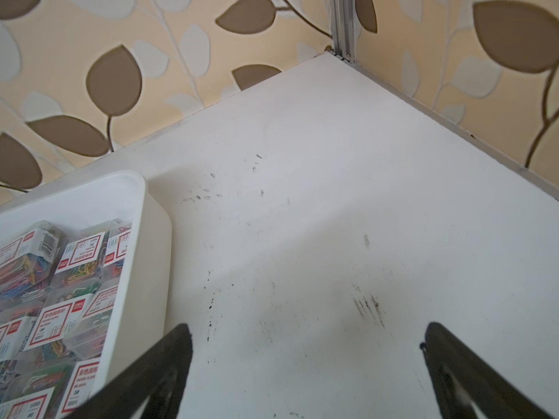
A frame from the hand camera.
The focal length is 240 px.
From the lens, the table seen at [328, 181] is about 0.29 meters away.
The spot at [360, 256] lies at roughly 0.22 meters from the camera.
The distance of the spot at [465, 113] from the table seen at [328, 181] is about 0.24 meters.
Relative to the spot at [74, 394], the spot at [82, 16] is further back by 0.16 meters.
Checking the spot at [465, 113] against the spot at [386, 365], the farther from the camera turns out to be the spot at [465, 113].
